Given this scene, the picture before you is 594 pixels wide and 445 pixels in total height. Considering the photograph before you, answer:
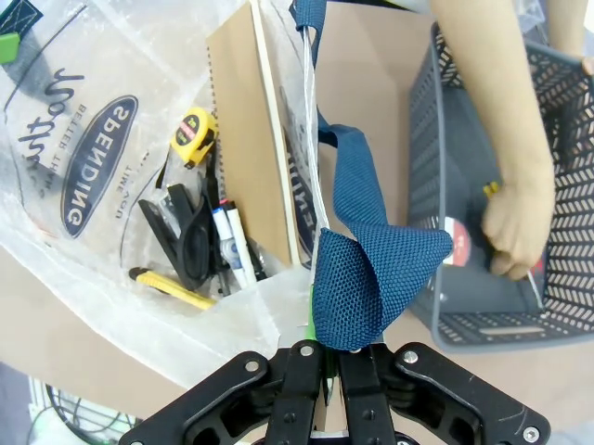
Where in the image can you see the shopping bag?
(56, 233)

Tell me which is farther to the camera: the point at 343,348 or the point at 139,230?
the point at 139,230

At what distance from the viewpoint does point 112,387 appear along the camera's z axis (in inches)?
13.96

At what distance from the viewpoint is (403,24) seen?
39.3cm

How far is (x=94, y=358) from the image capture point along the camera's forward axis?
1.179ft

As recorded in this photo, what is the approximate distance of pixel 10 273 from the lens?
0.38 metres

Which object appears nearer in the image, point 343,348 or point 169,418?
point 169,418

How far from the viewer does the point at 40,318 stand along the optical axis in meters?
0.37

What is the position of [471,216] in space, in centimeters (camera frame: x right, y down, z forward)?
(20.5, -1.6, 37.2)

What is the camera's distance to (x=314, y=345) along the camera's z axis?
110mm

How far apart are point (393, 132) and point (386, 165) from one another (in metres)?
0.04

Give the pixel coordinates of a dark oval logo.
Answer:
[94, 167]

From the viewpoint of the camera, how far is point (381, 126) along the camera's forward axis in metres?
0.38

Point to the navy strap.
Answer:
(371, 260)

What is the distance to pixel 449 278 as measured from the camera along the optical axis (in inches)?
14.30

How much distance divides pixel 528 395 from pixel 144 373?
0.49 meters

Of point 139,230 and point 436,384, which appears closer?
point 436,384

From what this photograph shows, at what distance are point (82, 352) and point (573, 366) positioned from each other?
2.205 ft

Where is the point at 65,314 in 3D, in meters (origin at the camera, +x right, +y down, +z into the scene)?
(-0.319, 0.115, 0.367)

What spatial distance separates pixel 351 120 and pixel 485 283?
255mm
